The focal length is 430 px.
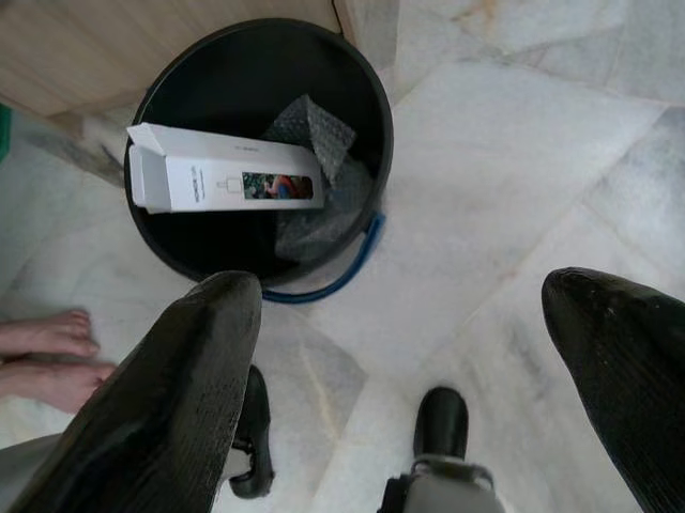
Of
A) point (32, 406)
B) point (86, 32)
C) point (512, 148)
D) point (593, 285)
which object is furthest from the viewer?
point (32, 406)

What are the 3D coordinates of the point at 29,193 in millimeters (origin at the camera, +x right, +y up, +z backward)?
(-628, 125, -859)

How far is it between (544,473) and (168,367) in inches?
25.16

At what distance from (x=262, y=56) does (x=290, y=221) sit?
242 millimetres

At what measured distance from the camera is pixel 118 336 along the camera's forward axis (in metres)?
0.76

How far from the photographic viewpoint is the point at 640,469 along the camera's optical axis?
0.229ft

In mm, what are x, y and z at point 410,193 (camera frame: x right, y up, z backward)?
(104, 95, -658)

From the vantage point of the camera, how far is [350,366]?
64.5 centimetres

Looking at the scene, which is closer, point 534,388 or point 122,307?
point 534,388

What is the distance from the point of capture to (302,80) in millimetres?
522

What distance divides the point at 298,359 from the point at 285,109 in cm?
36.7

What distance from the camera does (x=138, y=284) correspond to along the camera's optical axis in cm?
76.3

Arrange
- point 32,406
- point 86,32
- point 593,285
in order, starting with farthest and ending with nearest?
point 32,406, point 86,32, point 593,285

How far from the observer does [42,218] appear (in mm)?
845

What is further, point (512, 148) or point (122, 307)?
point (122, 307)

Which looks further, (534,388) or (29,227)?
(29,227)

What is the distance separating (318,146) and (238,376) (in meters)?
0.48

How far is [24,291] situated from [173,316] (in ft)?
3.13

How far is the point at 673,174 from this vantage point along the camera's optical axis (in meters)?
0.59

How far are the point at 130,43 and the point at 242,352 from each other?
639 mm

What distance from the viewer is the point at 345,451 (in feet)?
2.07

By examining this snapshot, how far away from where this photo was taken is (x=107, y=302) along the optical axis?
77.4cm

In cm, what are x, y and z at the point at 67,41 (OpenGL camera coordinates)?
(-35.8, 28.2, -55.7)
